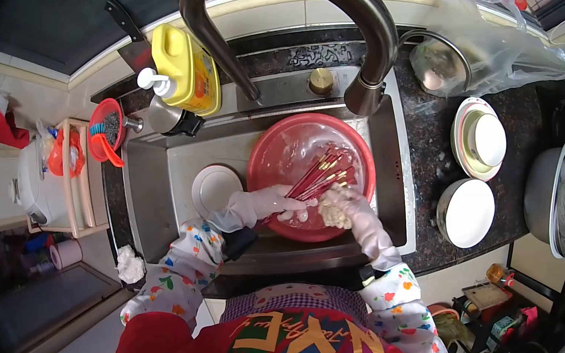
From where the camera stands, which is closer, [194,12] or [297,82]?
[194,12]

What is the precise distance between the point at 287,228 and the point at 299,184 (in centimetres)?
12.7

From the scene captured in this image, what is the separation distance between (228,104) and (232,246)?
30.6cm

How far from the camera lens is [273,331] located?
21.2cm

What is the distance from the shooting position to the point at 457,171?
0.426 m

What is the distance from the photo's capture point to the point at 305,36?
43.9cm

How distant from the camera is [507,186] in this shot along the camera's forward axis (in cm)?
40.8

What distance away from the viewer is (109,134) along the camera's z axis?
481mm

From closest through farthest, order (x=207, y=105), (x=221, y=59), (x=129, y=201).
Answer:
1. (x=221, y=59)
2. (x=207, y=105)
3. (x=129, y=201)

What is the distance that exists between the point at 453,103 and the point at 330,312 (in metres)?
0.531

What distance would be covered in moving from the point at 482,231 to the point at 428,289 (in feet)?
3.647

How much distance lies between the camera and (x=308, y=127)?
590 mm

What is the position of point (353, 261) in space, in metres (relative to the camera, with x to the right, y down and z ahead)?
(0.158, 0.194, 0.474)

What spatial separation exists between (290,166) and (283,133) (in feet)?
0.293

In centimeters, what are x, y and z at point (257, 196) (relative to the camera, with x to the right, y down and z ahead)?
(-5.0, 4.0, 45.1)

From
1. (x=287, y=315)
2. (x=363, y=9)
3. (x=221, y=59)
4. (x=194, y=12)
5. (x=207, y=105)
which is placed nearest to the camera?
(x=363, y=9)

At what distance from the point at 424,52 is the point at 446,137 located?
213 mm

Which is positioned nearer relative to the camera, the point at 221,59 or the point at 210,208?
the point at 221,59

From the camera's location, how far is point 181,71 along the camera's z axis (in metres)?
0.317

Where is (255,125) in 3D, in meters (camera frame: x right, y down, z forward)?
(-0.076, -0.139, 0.613)

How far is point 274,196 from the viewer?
469 millimetres

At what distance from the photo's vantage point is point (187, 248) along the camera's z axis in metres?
0.348

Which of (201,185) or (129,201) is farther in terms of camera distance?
(201,185)
